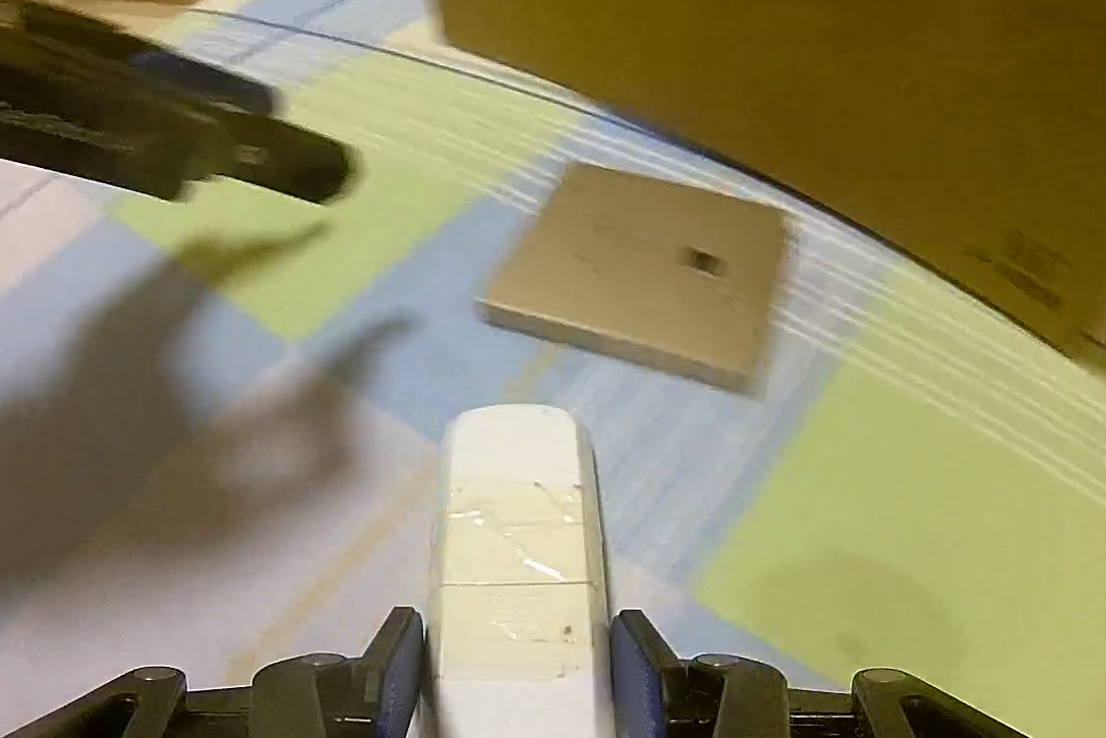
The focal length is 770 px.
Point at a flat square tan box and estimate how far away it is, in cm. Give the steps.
Position in the image: (647, 276)
Opposite edges: (521, 235), (776, 305)
Apparent size = sqrt((776 - 521)^2 + (305 - 235)^2) = 264 px
True size: about 8.8 cm
Depth = focal length * true size / apparent size = 770 * 8.8 / 264 = 25.7 cm
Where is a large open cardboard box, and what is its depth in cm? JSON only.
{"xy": [805, 16], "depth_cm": 21.1}
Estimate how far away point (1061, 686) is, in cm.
15.5
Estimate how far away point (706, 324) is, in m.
0.224
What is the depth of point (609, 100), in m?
0.308
